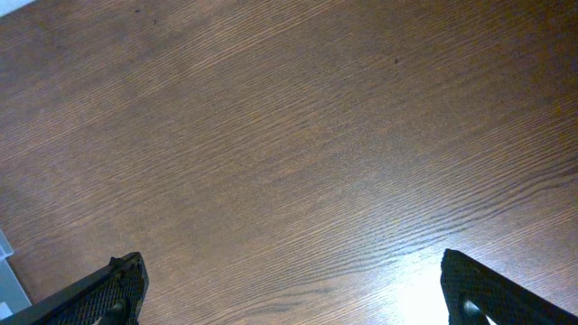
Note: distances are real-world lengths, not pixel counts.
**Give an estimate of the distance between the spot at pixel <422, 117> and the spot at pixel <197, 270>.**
Close to 11.4 in.

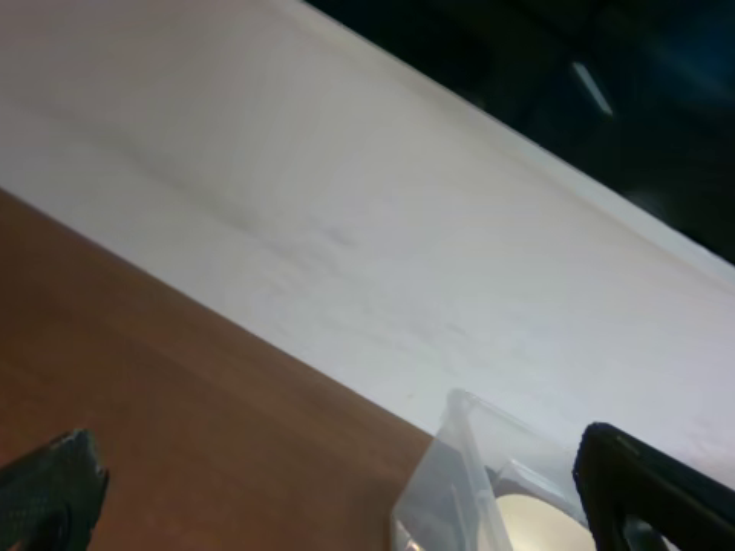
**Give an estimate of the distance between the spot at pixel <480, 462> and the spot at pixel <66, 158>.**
Close to 23.3 in.

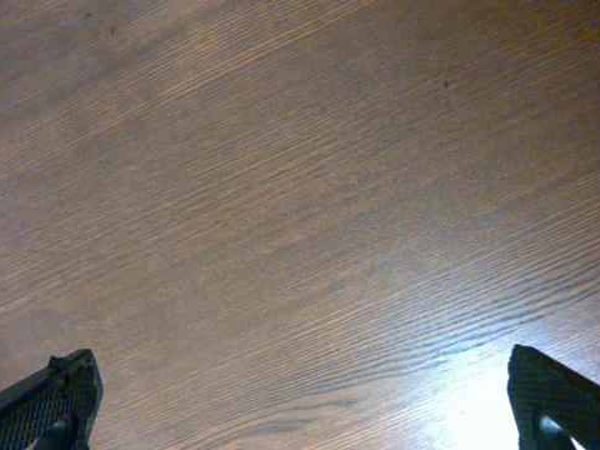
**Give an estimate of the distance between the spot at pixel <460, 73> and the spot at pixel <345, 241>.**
Close to 6.2 in.

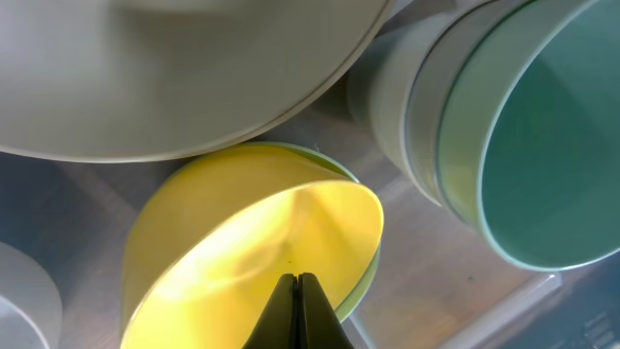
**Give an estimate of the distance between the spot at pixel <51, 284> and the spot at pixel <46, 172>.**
Close to 2.7 in.

